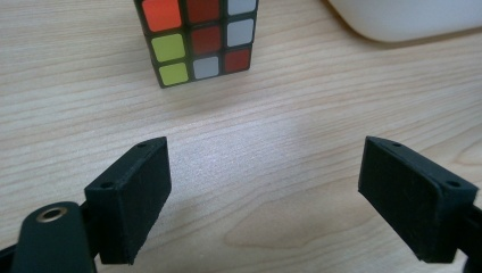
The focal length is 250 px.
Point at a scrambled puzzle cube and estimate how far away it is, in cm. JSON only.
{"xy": [198, 31], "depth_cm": 11.9}
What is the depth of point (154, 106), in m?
0.138
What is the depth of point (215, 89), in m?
0.146
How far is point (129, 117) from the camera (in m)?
0.134
